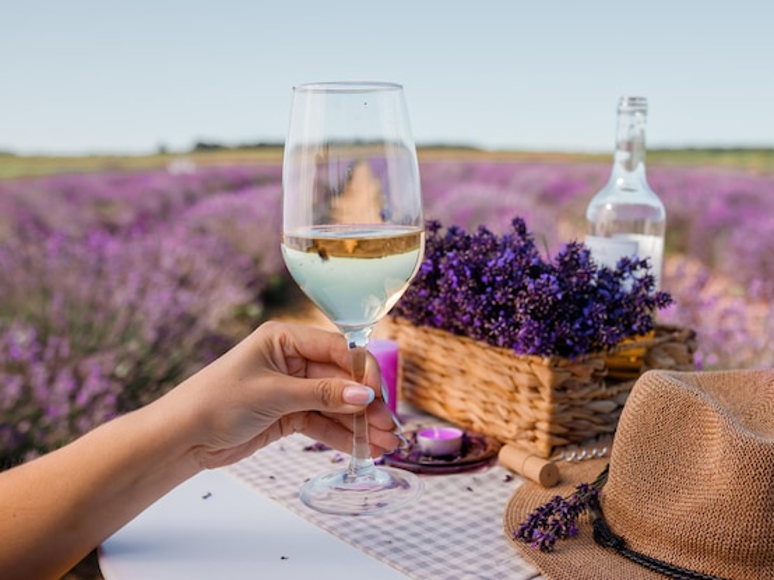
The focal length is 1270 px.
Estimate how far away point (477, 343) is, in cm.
98.0
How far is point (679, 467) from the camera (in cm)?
77.3
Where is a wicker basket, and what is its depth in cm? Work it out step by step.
Pixel: (528, 385)
Opposite edges: (403, 382), (690, 368)
Span in pixels = √((690 − 403)² + (382 − 368)²) = 287 px
Real span ≈ 22.0 cm
Depth = focal length × real span ÷ span in pixels = 1270 × 22.0 ÷ 287 = 97.4 cm
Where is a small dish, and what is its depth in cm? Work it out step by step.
Pixel: (454, 463)
Opposite edges: (383, 461), (499, 449)
Span in pixels = √((499 − 383)² + (461 − 449)²) = 117 px
Real span ≈ 8.6 cm
Depth = focal length × real span ÷ span in pixels = 1270 × 8.6 ÷ 117 = 93.4 cm
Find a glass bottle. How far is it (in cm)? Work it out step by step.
Pixel: (628, 199)
Opposite edges: (630, 97), (657, 288)
Span in pixels = √((657 − 630)² + (288 − 97)²) = 193 px
Real span ≈ 15.9 cm
Depth = focal length × real span ÷ span in pixels = 1270 × 15.9 ÷ 193 = 104.6 cm
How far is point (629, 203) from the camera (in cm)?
105.1
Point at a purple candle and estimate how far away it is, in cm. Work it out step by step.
Pixel: (387, 368)
Opposite edges: (382, 340), (396, 411)
Span in pixels = √((396 − 382)² + (411 − 340)²) = 72 px
Real span ≈ 5.9 cm
Depth = focal length × real span ÷ span in pixels = 1270 × 5.9 ÷ 72 = 104.1 cm
